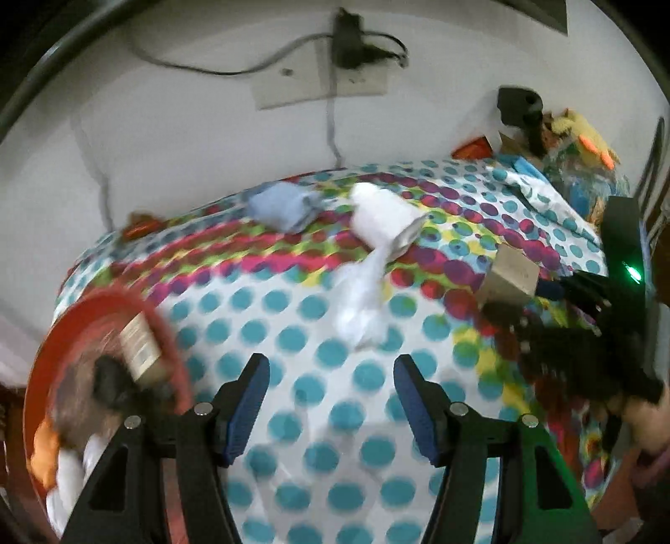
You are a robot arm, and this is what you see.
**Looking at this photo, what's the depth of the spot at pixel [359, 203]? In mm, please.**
around 229 millimetres

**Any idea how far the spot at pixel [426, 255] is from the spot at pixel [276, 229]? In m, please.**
around 0.166 metres

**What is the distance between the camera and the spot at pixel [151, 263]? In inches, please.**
around 10.8 inches

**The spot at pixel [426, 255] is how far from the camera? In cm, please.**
around 24.5 centimetres

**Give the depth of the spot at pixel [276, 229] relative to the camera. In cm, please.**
around 28.2 centimetres

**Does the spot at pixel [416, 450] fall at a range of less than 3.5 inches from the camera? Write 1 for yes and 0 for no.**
0

